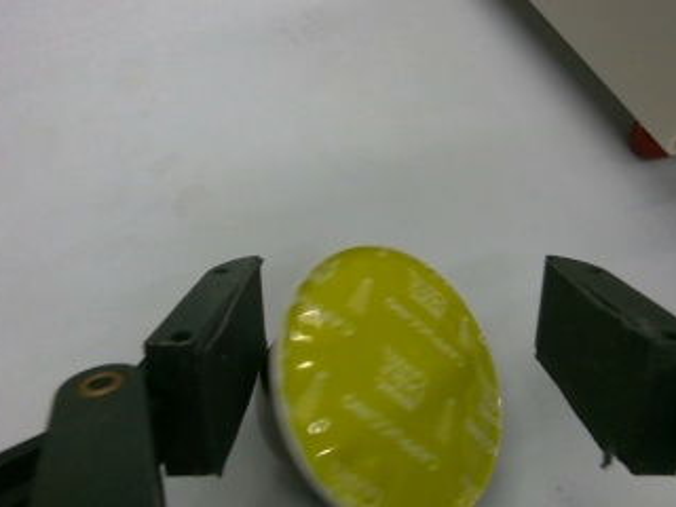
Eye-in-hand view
Report the depth value at the point at 298,486. Reply in plain English.
Answer:
The distance from the camera to the point at 298,486 is 10.7 cm.
Report the depth value at the yellow capsule located at 389,370. Reply in plain English.
Answer:
The distance from the camera to the yellow capsule located at 389,370 is 7.9 cm.
Report the depth value at the point at 577,343. Reply in plain English.
Answer:
The distance from the camera to the point at 577,343 is 8.1 cm.
Report the depth value at the point at 448,241. Reply in plain English.
Answer:
The distance from the camera to the point at 448,241 is 13.9 cm.
Report the depth value at the point at 51,349. Reply in plain English.
Answer:
The distance from the camera to the point at 51,349 is 12.3 cm.
Report the depth value at the point at 349,353. Reply in plain English.
Answer:
The distance from the camera to the point at 349,353 is 7.9 cm.
please estimate depth for the point at 235,89
Reply in plain English.
Answer:
In camera coordinates, the point at 235,89 has a depth of 17.2 cm.
